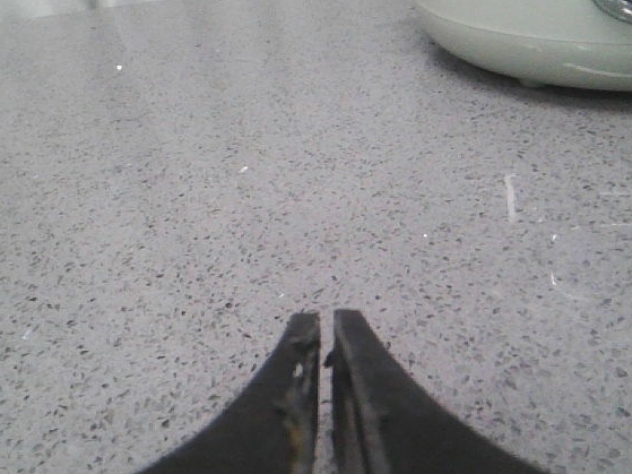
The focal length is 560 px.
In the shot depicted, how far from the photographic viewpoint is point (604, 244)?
0.202 meters

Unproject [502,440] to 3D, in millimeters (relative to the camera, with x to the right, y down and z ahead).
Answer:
(48, 52, 146)

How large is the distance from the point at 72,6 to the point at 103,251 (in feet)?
1.530

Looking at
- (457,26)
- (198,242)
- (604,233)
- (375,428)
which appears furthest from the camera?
(457,26)

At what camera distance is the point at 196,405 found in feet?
0.541

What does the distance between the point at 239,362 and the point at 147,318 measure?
0.042 metres

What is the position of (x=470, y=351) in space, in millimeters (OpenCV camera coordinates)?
(47, 35, 170)

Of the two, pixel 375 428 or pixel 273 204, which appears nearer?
pixel 375 428

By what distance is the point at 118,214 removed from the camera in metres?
0.254

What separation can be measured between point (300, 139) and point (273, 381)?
0.223 m

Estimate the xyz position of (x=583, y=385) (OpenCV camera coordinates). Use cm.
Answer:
(7.4, 4.1, 15.6)

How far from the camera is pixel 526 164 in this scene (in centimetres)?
25.1

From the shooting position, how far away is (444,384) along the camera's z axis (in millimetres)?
162

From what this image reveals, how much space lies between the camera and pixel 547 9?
26.1 cm

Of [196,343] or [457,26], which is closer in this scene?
[196,343]

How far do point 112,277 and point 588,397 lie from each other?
167mm

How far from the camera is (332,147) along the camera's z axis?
285 mm

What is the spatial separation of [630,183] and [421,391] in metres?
0.196

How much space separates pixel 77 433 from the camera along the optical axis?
0.162m

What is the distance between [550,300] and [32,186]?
24.5 centimetres

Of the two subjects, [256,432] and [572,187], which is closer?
[256,432]

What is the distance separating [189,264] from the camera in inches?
8.62

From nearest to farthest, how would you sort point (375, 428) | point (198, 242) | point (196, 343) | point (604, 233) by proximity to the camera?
point (375, 428) → point (196, 343) → point (604, 233) → point (198, 242)
